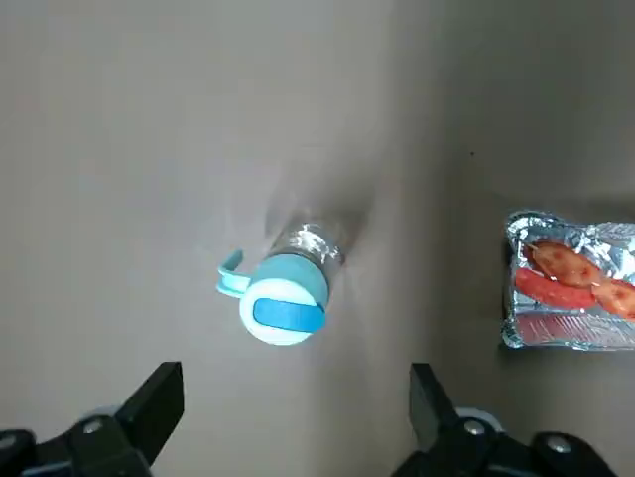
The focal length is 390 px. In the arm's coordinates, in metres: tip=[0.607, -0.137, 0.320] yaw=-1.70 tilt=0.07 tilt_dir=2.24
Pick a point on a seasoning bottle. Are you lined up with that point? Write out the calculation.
Seasoning bottle: pixel (289, 294)
Going straight down, the gripper lands at: (324, 261)
Gap right in the image ≈ -0.022 m
Gap up in the image ≈ -0.009 m
Image right, in the arm's axes = (cos(yaw), sin(yaw)) = (cos(-1.70), sin(-1.70)) = (-0.129, -0.992)
Image up, in the arm's axes = (-sin(yaw), cos(yaw)) = (0.992, -0.129)
Move = gap right × image right + gap up × image up = -0.022 × (-0.129, -0.992) + (-0.009) × (0.992, -0.129) = (-0.006, 0.023) m
Target = tip + move = (0.607, -0.137) + (-0.006, 0.023) = (0.601, -0.114) m
Distance to move = √((-0.006)² + 0.023²) = 0.024 m
Lined up (within 0.02 m)? 0.024 ≥ 0.02, so no
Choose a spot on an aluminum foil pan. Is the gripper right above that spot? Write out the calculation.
Aluminum foil pan: pixel (571, 294)
Going straight down, the gripper lands at: (324, 261)
Gap right in the image ≈ 0.289 m
Gap up in the image ≈ -0.066 m
Image right, in the arm's axes = (cos(yaw), sin(yaw)) = (cos(-1.70), sin(-1.70)) = (-0.129, -0.992)
Image up, in the arm's axes = (-sin(yaw), cos(yaw)) = (0.992, -0.129)
Move = gap right × image right + gap up × image up = 0.289 × (-0.129, -0.992) + (-0.066) × (0.992, -0.129) = (-0.103, -0.278) m
Target = tip + move = (0.607, -0.137) + (-0.103, -0.278) = (0.504, -0.415) m
Distance to move = √((-0.103)² + (-0.278)²) = 0.296 m
Lined up (within 0.02 m)? 0.296 ≥ 0.02, so no
